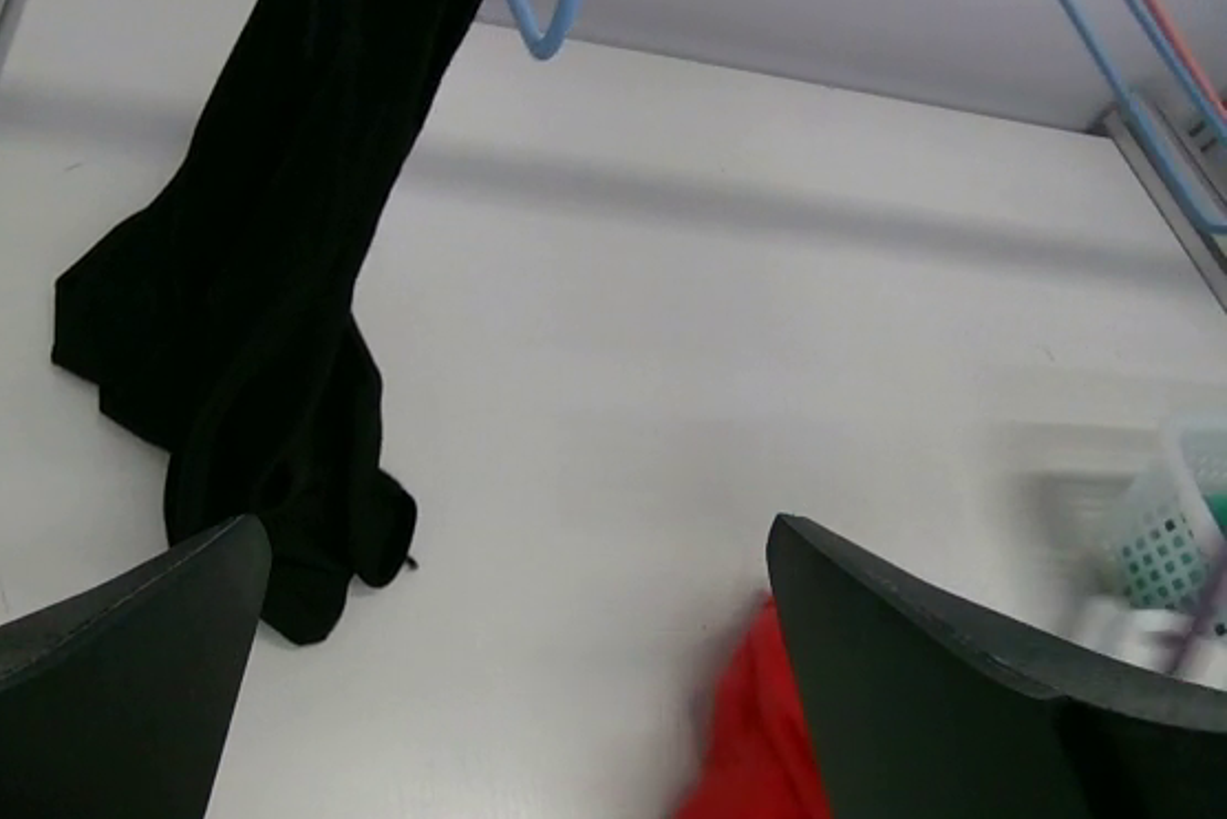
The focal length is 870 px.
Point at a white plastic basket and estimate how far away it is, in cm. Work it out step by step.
Position in the image: (1161, 541)
Endpoints: (1155, 607), (1174, 419)
Span in pixels = sqrt((1174 - 1155)^2 + (607 - 419)^2) = 189 px
Physical span: about 11.3 cm
Distance from the camera = focal length * physical span / span in pixels = 870 * 11.3 / 189 = 52.0 cm
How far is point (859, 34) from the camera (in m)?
0.778
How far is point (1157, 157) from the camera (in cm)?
83.6
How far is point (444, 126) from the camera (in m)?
0.624
